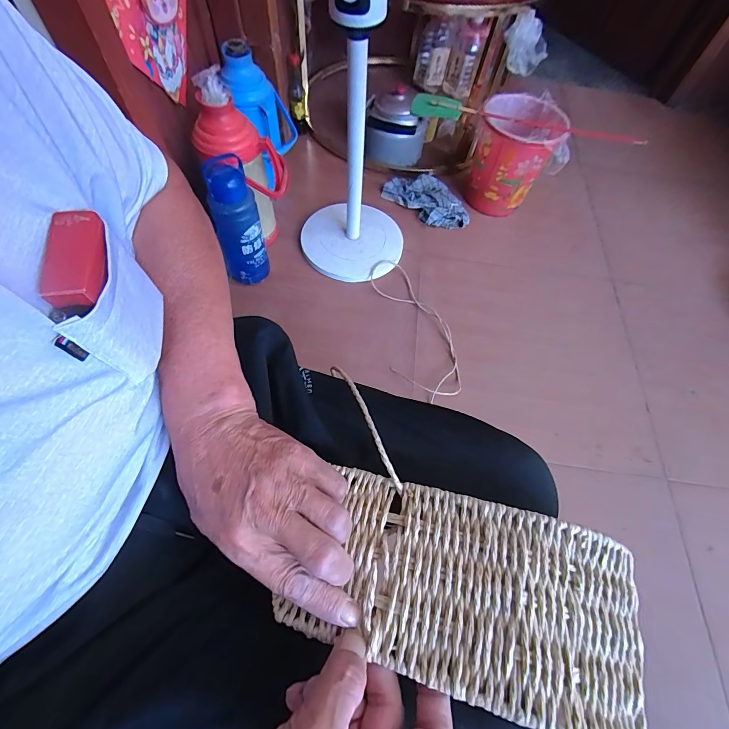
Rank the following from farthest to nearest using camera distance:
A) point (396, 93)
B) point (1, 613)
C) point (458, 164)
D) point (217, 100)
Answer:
point (458, 164), point (396, 93), point (217, 100), point (1, 613)

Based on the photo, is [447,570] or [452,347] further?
[452,347]

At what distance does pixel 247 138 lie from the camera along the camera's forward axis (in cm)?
79.6

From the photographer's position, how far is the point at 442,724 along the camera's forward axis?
0.686 feet

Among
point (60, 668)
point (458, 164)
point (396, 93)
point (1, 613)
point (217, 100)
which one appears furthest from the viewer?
point (458, 164)

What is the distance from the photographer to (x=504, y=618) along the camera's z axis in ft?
0.747

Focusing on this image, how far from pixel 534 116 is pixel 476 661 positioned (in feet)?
4.286

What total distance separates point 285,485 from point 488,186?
3.853ft

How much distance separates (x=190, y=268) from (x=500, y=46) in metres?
1.214

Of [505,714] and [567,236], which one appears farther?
[567,236]

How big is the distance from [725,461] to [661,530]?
0.248m

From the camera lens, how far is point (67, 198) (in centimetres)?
20.2

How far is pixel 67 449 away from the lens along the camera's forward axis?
22.2 cm

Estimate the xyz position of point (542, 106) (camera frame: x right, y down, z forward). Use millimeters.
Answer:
(532, -771, 1065)

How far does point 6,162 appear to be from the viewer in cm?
17.7

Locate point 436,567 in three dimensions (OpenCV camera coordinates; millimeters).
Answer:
(50, 142, 250)

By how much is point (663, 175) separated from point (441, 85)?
3.035ft

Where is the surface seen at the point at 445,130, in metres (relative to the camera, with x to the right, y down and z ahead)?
(0.296, -0.855, 1.304)

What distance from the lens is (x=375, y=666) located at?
0.233 meters

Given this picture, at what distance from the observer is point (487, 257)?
1093 millimetres

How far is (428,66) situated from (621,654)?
1.817 m

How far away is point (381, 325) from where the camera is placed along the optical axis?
94.7 centimetres
